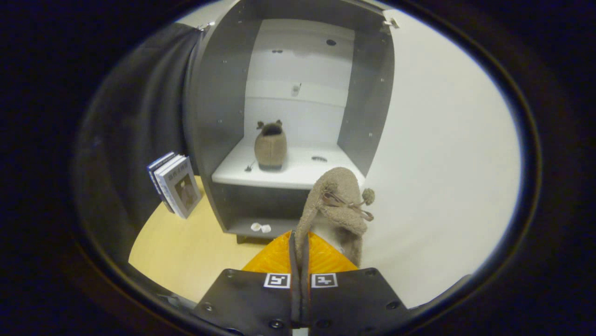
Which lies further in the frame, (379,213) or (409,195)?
(379,213)

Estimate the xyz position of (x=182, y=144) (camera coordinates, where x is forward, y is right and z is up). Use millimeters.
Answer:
(656, -680, 193)

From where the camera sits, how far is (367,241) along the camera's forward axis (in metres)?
0.272

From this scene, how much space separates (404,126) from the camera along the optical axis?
0.650 feet

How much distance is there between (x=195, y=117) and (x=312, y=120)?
38.4 centimetres

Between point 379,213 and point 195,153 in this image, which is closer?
point 195,153

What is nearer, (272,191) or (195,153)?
(195,153)

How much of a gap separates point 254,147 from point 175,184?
365 mm

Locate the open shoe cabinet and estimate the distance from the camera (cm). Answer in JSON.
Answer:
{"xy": [219, 107], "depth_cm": 25.5}

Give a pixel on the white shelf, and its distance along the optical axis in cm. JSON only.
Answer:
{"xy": [298, 175], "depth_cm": 31.8}

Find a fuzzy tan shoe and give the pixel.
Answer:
(333,210)

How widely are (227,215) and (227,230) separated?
48mm

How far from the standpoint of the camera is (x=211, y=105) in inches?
8.66

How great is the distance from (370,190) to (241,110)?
17.47 inches

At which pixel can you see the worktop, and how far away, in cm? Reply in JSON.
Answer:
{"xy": [186, 252], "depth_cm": 34.1}

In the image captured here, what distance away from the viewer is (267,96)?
429 millimetres

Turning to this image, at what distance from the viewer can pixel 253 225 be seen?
38.7cm

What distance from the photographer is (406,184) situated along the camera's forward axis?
0.645ft

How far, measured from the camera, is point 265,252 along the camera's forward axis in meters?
0.102

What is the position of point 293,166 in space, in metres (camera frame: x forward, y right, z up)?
(0.348, -0.020, 0.019)

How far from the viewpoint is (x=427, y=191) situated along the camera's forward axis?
15.3cm
